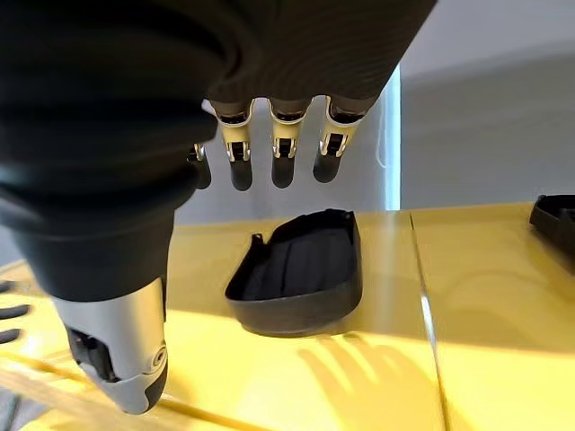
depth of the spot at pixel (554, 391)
13.4 cm
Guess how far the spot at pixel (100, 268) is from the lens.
6.1 cm
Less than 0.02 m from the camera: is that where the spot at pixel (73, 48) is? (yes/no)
No
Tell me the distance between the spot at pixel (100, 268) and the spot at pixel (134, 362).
3.3 cm
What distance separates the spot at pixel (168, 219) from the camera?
6.6 cm
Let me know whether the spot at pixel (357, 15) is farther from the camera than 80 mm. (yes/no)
No
